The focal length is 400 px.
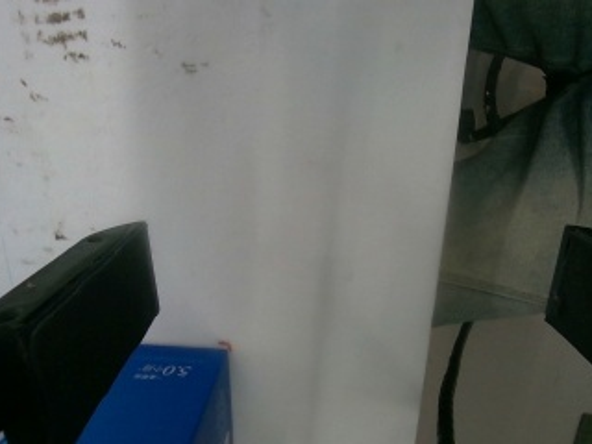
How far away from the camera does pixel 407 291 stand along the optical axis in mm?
266

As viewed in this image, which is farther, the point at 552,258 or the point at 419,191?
the point at 552,258

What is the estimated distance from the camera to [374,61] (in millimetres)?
229

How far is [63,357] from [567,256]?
0.327 ft

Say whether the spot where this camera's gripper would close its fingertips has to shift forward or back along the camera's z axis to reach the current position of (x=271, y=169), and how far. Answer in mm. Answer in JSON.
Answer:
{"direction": "forward", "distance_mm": 139}

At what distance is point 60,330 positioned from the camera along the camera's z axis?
64 mm

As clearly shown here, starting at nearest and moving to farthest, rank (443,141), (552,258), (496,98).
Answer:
(443,141) < (552,258) < (496,98)

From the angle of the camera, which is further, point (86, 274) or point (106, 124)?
point (106, 124)

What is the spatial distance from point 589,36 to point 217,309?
38.4 cm

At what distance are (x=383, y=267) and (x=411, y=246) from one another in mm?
22

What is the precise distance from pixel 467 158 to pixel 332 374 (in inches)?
10.45

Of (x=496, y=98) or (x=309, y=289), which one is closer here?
(x=309, y=289)

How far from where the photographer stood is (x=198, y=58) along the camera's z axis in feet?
0.773

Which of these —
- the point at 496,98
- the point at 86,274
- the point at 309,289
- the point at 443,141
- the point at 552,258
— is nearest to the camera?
the point at 86,274

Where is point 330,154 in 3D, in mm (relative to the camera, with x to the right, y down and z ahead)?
(21, -41, 245)

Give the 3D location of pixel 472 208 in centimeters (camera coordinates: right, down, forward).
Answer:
(16.8, -1.3, 37.4)

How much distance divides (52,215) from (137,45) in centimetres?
12.5

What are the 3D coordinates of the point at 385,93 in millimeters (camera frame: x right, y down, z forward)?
(53, -76, 234)

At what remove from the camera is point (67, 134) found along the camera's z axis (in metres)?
0.253

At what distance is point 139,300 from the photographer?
0.088 m

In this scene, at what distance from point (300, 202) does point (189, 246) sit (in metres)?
0.080

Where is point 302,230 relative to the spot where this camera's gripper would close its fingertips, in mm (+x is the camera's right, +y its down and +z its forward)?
(-10, -1, 148)

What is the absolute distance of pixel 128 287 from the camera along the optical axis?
0.273ft

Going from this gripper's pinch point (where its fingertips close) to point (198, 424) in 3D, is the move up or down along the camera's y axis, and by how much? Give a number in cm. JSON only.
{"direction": "down", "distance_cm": 10.4}

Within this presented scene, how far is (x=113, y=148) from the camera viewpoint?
9.99 inches

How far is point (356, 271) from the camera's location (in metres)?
0.265

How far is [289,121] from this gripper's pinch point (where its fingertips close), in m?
0.147
